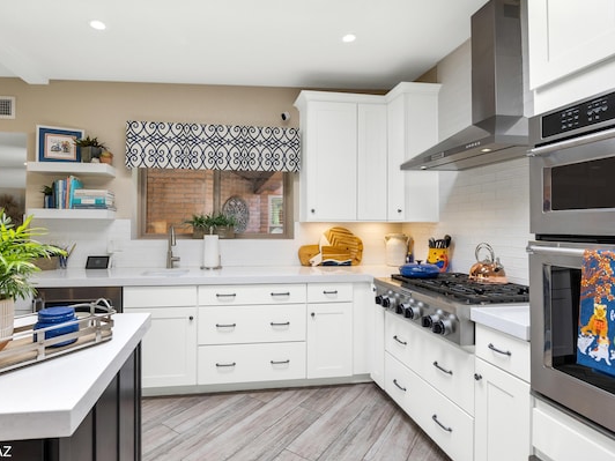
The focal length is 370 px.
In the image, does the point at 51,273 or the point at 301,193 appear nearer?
the point at 51,273

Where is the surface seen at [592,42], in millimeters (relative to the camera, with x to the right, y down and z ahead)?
(867, -578, 1198)

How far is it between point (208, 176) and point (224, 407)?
6.76 ft

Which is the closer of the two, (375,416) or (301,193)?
(375,416)

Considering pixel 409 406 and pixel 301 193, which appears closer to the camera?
pixel 409 406

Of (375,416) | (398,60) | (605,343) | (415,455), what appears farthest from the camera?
(398,60)

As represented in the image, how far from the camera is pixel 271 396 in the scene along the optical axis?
279cm

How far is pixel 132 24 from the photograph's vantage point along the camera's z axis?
2.44 metres

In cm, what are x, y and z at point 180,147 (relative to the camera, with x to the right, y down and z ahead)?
(-114, -74, 324)

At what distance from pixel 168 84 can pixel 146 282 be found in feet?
6.28

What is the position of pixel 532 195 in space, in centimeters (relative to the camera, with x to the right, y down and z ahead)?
(82, -13, 142)

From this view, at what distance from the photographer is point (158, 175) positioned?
137 inches

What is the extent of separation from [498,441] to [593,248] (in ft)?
3.19

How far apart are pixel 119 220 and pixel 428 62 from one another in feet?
10.00

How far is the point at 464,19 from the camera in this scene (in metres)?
2.56

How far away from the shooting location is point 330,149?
3.32m

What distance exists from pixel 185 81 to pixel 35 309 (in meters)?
2.26

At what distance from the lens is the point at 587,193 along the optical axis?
121 centimetres

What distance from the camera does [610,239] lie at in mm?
1155

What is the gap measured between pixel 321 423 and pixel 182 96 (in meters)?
2.99

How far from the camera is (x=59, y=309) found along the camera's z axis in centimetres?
109

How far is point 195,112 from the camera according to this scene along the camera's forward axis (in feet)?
11.3

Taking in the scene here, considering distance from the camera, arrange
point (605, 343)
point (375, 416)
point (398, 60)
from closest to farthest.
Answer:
point (605, 343)
point (375, 416)
point (398, 60)
